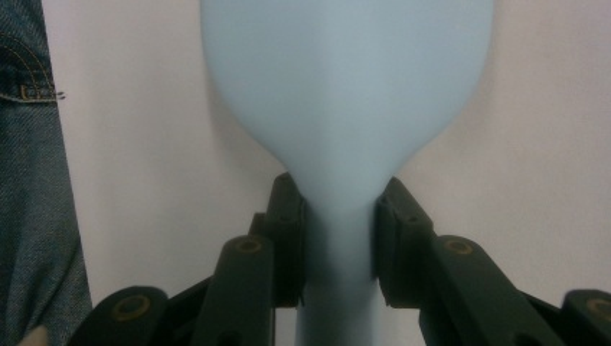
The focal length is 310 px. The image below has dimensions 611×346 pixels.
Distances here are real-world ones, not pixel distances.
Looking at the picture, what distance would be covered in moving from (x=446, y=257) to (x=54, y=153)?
19.5cm

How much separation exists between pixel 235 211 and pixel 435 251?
0.074 m

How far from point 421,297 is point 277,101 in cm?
5.9

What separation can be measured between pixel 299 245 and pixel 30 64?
7.22 inches

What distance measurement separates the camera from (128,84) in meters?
0.115

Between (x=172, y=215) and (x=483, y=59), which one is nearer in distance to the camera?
(x=483, y=59)

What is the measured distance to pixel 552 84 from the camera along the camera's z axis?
0.362 ft

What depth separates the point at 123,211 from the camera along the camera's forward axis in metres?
0.119

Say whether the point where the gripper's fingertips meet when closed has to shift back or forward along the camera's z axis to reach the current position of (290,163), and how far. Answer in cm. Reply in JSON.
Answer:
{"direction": "back", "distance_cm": 2.8}

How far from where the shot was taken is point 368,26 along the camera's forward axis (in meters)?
0.074

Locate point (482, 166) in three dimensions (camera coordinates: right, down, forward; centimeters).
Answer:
(6.4, -0.2, 11.3)

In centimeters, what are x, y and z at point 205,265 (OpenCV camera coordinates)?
(-3.8, 3.6, 12.0)

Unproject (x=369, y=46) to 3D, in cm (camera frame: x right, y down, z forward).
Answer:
(1.6, -3.1, 7.6)

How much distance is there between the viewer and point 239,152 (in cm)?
11.6

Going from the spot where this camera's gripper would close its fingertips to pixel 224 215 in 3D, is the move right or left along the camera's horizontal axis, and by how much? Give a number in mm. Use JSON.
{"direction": "left", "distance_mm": 39}

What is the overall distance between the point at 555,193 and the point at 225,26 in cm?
12.4

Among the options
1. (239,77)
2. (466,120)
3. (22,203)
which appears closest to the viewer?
(239,77)

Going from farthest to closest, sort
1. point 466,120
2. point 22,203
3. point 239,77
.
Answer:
point 22,203, point 466,120, point 239,77

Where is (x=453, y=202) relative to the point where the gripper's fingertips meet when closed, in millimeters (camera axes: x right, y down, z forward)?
(45, 4, 1)

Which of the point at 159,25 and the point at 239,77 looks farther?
the point at 159,25

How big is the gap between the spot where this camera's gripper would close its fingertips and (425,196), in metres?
0.035

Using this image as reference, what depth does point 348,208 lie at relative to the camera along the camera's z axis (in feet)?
0.273

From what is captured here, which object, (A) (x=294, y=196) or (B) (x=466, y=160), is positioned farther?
(B) (x=466, y=160)

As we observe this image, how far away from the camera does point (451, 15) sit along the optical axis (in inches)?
2.98

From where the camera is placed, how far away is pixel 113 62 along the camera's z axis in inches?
4.51

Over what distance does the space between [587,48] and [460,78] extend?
2.64 inches

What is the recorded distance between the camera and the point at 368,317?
86 mm
